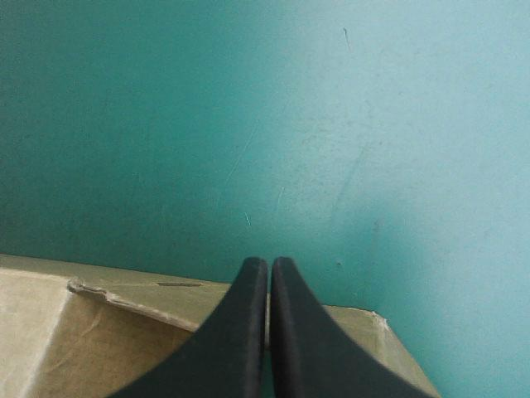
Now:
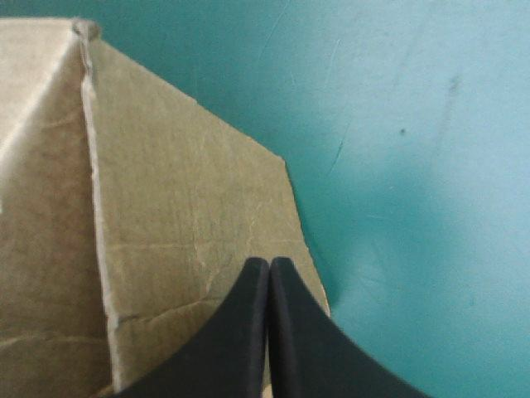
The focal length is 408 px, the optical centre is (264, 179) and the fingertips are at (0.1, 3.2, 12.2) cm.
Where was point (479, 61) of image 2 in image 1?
[394, 208]
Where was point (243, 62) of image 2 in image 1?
[204, 203]
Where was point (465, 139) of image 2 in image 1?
[388, 272]
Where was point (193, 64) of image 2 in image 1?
[161, 203]
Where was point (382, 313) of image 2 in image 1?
out of view
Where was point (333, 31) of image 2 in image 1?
[279, 180]
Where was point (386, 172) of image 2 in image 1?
[327, 299]
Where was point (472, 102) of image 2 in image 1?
[391, 241]
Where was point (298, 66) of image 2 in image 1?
[251, 208]
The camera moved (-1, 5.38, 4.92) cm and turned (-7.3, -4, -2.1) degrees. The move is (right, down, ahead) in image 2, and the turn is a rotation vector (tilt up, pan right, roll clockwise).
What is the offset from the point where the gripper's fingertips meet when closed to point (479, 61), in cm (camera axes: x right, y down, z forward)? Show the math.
Same point in image 1: (394, 208)
Lens distortion: small
With the camera's turn undone = (394, 208) rotated by (7.3, 4, 2.1) degrees = (426, 161)
Parallax in y = 161 − 61 = 100 px
Pixels from centre = 161 − 179 = -18 px
Depth = (focal length × move down − pixels from centre × move ahead) ÷ parallax = (408 × 5.38 − (-18) × 4.92) ÷ 100 = (2195.04 − (-88.56)) ÷ 100 = 2283.6 ÷ 100 = 22.8 cm
Right of the camera = (x − centre x) × depth ÷ focal length = (479 − 264) × 22.8 ÷ 408 = 12.0 cm
Down from the camera = (y − centre y) × depth ÷ focal length = (61 − 179) × 22.8 ÷ 408 = -6.6 cm
Offset = (right, down, depth) − fingertips = (12.0, -6.6, 22.8) − (0.1, 3.2, 12.2) = (11.9, -9.8, 10.6) cm
Between the fingers? no
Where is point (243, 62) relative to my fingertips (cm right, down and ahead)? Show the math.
Same point in image 1: (204, 203)
Lens distortion: small
With the camera's turn undone = (204, 203) rotated by (7.3, 4, 2.1) degrees = (233, 149)
Parallax in y = 149 − 62 = 87 px
Pixels from centre = 149 − 179 = -30 px
Depth = (focal length × move down − pixels from centre × move ahead) ÷ parallax = (408 × 5.38 − (-30) × 4.92) ÷ 87 = (2195.04 − (-147.6)) ÷ 87 = 2342.64 ÷ 87 = 26.9 cm
Right of the camera = (x − centre x) × depth ÷ focal length = (243 − 264) × 26.9 ÷ 408 = -1.4 cm
Down from the camera = (y − centre y) × depth ÷ focal length = (62 − 179) × 26.9 ÷ 408 = -7.7 cm
Offset = (right, down, depth) − fingertips = (-1.4, -7.7, 26.9) − (0.1, 3.2, 12.2) = (-1.5, -10.9, 14.7) cm
Between the fingers? no
